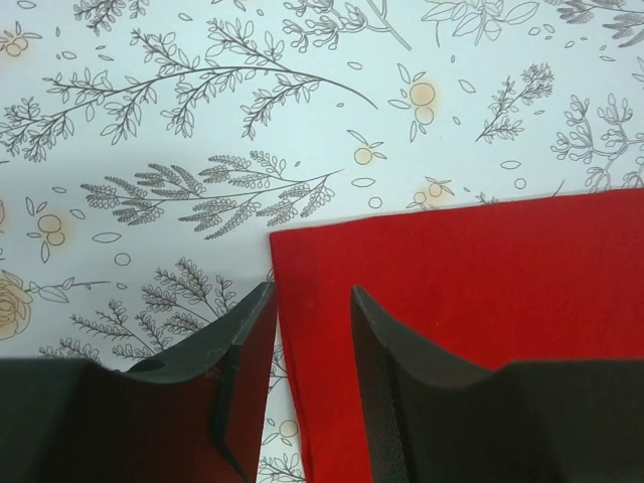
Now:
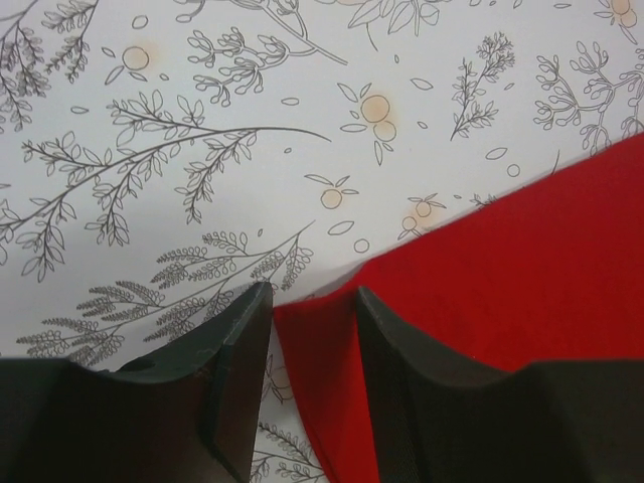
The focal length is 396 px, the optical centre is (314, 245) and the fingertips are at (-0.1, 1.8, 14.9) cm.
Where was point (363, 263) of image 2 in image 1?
[372, 217]
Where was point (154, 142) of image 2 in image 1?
[236, 62]
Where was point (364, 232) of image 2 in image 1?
[381, 192]
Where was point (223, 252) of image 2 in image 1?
[263, 169]
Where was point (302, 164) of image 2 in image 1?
[348, 120]
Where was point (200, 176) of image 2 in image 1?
[264, 102]
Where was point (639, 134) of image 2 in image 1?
[637, 188]
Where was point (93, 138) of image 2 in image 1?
[188, 43]
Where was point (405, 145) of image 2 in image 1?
[437, 132]
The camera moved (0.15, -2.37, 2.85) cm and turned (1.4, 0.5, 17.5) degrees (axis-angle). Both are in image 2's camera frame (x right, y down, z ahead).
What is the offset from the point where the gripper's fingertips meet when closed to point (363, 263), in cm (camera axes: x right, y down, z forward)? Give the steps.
Same point in image 1: (372, 217)
Lens distortion: small
Without the rotation = (372, 217) rotated by (-1.4, -0.5, -17.5) degrees = (359, 211)
Disparity in y = 211 − 263 = -52 px
Pixels from centre = 211 − 245 = -34 px
Depth = (focal length × move down − pixels from centre × move ahead) / disparity = (396 × (-2.37) − (-34) × 2.85) / (-52) = (-938.52 − (-96.9)) / (-52) = -841.62 / (-52) = 16.2 cm
Right of the camera = (x − centre x) × depth / focal length = (363 − 314) × 16.2 / 396 = 2.0 cm
Down from the camera = (y − centre y) × depth / focal length = (263 − 245) × 16.2 / 396 = 0.7 cm
Offset = (right, down, depth) − fingertips = (2.0, 0.7, 16.2) − (-0.1, 1.8, 14.9) = (2.1, -1.1, 1.3) cm
Would the fingertips close on that exact spot? no
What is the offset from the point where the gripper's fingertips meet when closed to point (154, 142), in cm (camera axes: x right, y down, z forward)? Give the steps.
Same point in image 1: (236, 62)
Lens distortion: small
Without the rotation = (236, 62) rotated by (-1.4, -0.5, -17.5) degrees = (184, 105)
Disparity in y = 105 − 142 = -37 px
Pixels from centre = 105 − 245 = -140 px
Depth = (focal length × move down − pixels from centre × move ahead) / disparity = (396 × (-2.37) − (-140) × 2.85) / (-37) = (-938.52 − (-399)) / (-37) = -539.52 / (-37) = 14.6 cm
Right of the camera = (x − centre x) × depth / focal length = (154 − 314) × 14.6 / 396 = -5.9 cm
Down from the camera = (y − centre y) × depth / focal length = (142 − 245) × 14.6 / 396 = -3.8 cm
Offset = (right, down, depth) − fingertips = (-5.9, -3.8, 14.6) − (-0.1, 1.8, 14.9) = (-5.8, -5.6, -0.3) cm
Would the fingertips close on that exact spot? no
